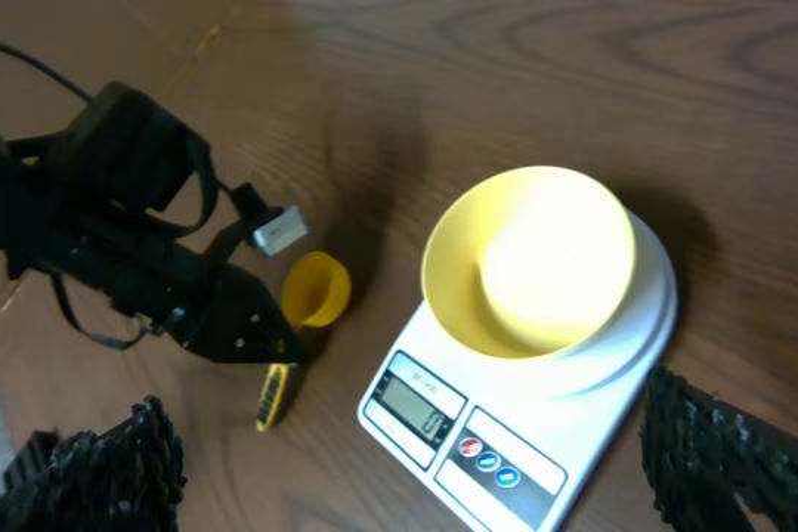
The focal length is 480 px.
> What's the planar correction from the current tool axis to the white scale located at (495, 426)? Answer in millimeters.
The gripper should go 61 millimeters right and 142 millimeters down.
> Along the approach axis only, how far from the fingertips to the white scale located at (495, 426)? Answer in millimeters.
155 millimeters or so.
